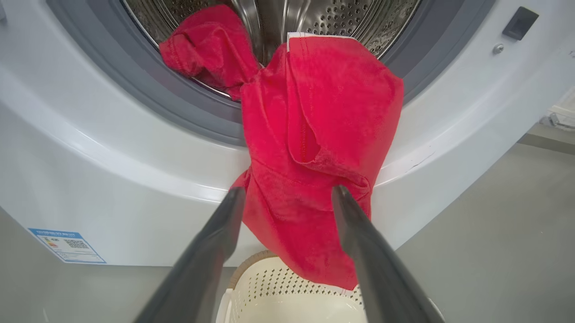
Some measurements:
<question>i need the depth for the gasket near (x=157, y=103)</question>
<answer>The camera is separated from the gasket near (x=157, y=103) by 20.5 centimetres.</answer>
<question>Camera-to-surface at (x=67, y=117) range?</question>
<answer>From where the picture was taken, the surface at (x=67, y=117) is about 20.0 centimetres away.</answer>
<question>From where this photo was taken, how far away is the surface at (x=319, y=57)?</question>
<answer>The range from the camera to the surface at (x=319, y=57) is 19.9 centimetres.</answer>
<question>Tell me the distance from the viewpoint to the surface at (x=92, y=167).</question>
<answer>Judging by eye, the surface at (x=92, y=167) is 22.6 centimetres from the camera.</answer>
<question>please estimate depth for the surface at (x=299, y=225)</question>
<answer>From the viewpoint of this photo, the surface at (x=299, y=225) is 25.8 centimetres away.</answer>
